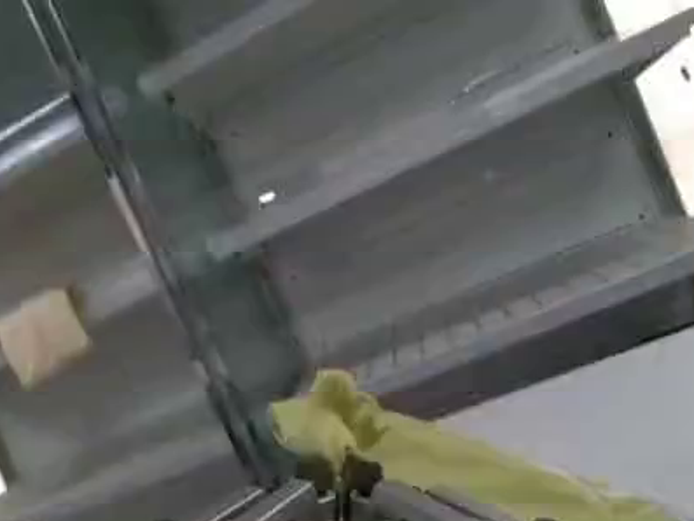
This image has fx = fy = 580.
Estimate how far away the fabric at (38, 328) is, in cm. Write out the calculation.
Physical span ≈ 15.5 cm
Edge pixels: (26, 303), (59, 370)
Span in pixels = √((59 - 26)² + (370 - 303)²) = 75 px
Depth = focal length · physical span / span in pixels = 580 · 15.5 / 75 = 119.9 cm
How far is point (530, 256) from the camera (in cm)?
134.7
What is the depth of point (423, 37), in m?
1.32
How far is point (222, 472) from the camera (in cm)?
155.0
